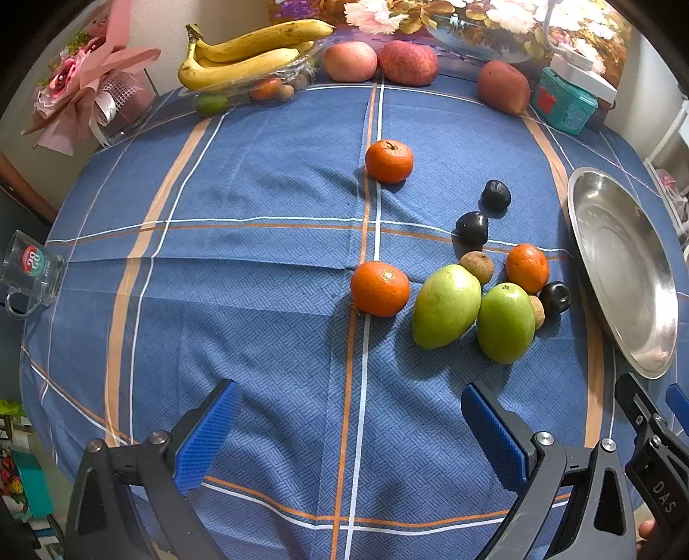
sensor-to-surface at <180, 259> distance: 7.7 inches
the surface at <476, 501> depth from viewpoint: 5.1 inches
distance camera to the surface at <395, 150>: 7.1 inches
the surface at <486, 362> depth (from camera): 6.3 inches
